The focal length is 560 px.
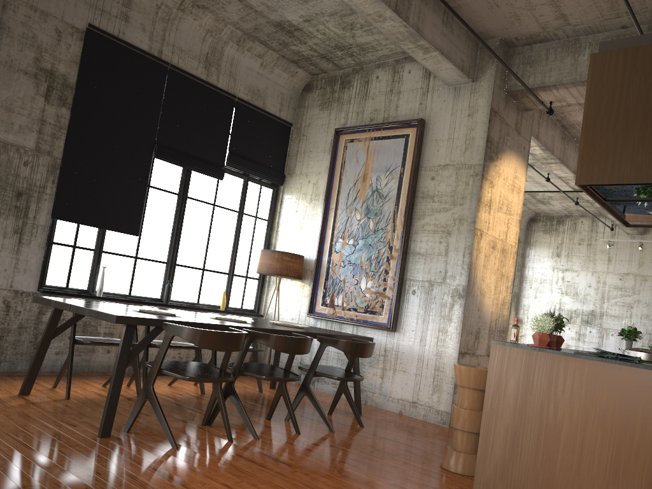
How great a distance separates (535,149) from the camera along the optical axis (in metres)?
10.2

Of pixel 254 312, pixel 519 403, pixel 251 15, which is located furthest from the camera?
pixel 254 312

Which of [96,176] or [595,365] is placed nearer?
[595,365]

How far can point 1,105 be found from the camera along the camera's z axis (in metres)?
6.44

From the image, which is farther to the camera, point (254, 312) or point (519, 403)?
point (254, 312)

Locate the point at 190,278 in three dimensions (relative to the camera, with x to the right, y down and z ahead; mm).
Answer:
(-2092, 244, 8686)

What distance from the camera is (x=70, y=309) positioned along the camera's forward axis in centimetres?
513

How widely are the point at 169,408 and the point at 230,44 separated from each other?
18.5 ft

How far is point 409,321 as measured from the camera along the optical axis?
7933 millimetres

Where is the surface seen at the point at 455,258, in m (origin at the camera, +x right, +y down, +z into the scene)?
(1.75, -0.05, 7.62)

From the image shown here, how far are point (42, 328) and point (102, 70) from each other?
338cm

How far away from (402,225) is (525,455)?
14.8 feet

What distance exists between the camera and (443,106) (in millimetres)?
8111

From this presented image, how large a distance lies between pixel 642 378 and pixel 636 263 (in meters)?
14.4

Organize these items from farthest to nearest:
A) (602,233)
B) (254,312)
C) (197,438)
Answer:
1. (602,233)
2. (254,312)
3. (197,438)

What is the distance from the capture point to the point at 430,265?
309 inches

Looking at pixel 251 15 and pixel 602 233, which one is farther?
pixel 602 233

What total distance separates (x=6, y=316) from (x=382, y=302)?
15.9ft

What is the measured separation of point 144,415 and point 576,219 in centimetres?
1561

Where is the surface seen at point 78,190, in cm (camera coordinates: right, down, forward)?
(-316, -92, 720)

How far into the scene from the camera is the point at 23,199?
6.69 m

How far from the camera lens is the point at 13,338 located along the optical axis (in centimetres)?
670

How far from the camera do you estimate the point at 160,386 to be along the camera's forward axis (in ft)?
23.6
